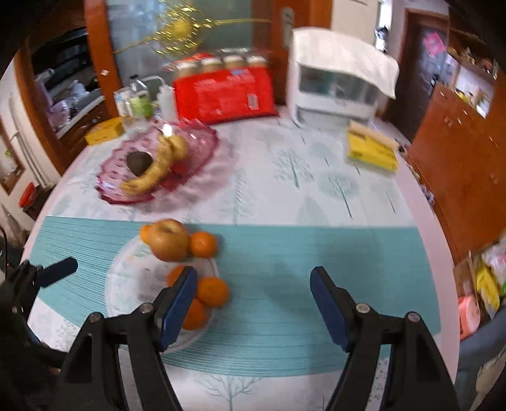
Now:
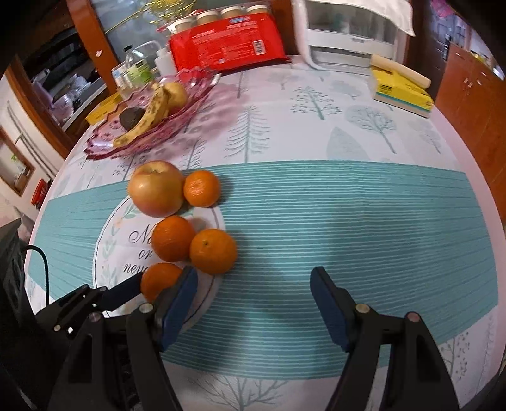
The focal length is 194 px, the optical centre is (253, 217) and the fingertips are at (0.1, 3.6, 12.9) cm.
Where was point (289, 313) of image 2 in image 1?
[270, 332]
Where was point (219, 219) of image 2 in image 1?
[215, 268]
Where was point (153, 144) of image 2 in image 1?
[158, 194]
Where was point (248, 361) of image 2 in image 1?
[235, 364]
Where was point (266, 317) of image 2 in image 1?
[250, 335]
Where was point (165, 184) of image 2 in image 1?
[177, 240]
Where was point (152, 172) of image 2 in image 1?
[168, 230]
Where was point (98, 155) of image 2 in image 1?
[112, 200]
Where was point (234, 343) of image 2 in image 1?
[226, 352]
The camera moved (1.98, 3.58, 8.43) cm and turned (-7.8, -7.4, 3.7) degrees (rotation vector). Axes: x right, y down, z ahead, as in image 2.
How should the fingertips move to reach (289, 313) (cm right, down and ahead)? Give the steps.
Match in image 1: (270, 332)
Lens distortion: too large to triangulate
Depth by eye: about 14.7 cm
Right of the camera: about 3.0 cm
Down from the camera: about 8.1 cm
From the fingertips = (right, down, depth) - fingertips = (3.0, 8.1, 14.7) - (0.1, 3.6, 12.9) = (2.9, 4.5, 1.8) cm
Would the fingertips close on that exact spot? no
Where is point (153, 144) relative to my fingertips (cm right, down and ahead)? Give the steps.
Match in image 1: (158, 194)
Lens distortion: too large to triangulate
Depth by eye: about 24.5 cm
Right of the camera: about -15.0 cm
Down from the camera: about -10.9 cm
From the fingertips = (right, down, depth) - fingertips = (-15.0, -10.9, 24.5) - (0.1, 3.6, 12.9) = (-15.1, -14.5, 11.6) cm
Would the fingertips close on that exact spot? no
